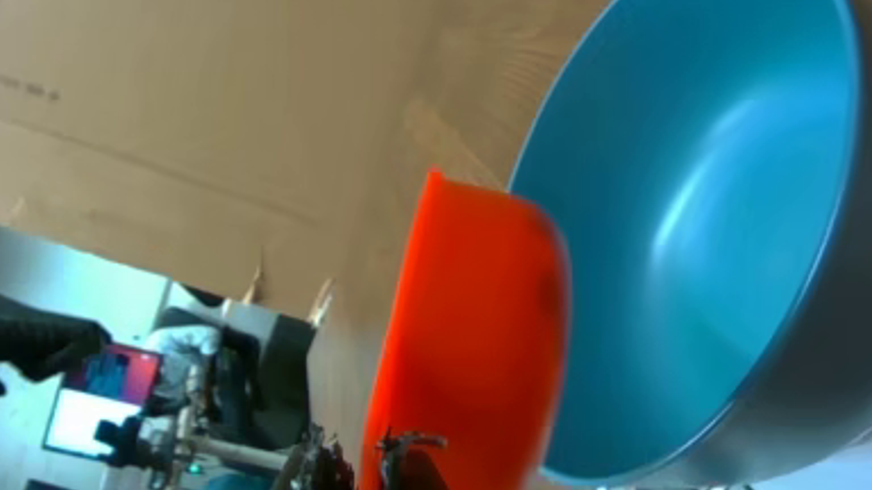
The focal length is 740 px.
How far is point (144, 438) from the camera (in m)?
3.272
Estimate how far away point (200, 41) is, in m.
0.979
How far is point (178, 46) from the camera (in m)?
0.979
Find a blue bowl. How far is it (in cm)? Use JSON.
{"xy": [745, 139], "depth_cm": 26.6}
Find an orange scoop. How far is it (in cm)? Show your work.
Position in the image: (468, 377)
Edges: (389, 331), (561, 372)
Span in pixels = sqrt((561 - 389)**2 + (372 - 331)**2) = 177 px
True span ~ 3.1 cm
Distance from the camera = focal length * true span / span in pixels = 740 * 3.1 / 177 = 13.0 cm
